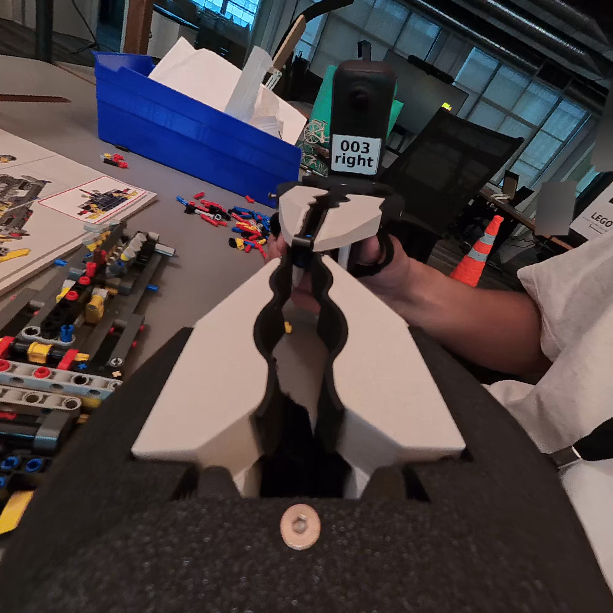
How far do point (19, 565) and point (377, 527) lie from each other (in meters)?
0.054

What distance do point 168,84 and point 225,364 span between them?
618 mm

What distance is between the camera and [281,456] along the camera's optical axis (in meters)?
0.199

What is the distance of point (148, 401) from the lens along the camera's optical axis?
74 millimetres

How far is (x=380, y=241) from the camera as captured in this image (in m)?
0.230

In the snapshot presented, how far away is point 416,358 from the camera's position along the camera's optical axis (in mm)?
86

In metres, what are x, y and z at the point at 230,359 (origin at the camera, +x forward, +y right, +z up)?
(0.085, -0.020, -0.014)

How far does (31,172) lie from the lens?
0.320 metres

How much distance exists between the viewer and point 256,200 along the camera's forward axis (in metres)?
0.518

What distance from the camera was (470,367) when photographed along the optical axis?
399 millimetres

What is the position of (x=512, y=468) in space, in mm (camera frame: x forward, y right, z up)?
(62, 38, -30)

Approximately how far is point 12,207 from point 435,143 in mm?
1424

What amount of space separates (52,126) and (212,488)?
0.554 meters

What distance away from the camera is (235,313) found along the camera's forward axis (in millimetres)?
101

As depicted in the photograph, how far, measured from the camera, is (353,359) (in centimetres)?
8.6

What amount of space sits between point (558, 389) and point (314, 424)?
0.187m

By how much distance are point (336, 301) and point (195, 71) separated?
62.6 cm

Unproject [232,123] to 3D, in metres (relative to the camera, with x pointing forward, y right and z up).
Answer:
(0.441, -0.101, 0.249)
